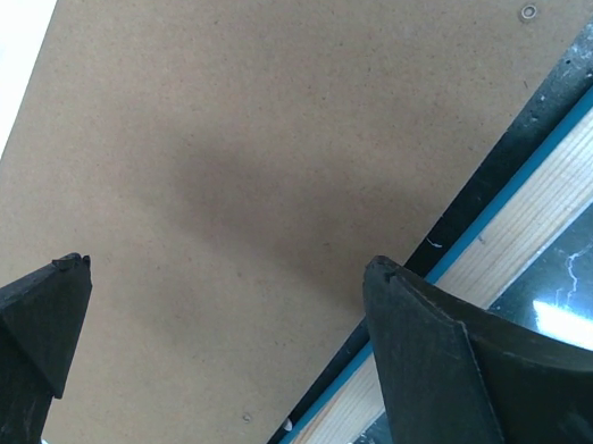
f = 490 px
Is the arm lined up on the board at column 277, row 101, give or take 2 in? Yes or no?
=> yes
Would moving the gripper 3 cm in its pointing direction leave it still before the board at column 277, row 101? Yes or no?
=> yes
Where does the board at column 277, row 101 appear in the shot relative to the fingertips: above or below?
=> above
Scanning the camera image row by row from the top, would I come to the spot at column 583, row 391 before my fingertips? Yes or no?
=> no
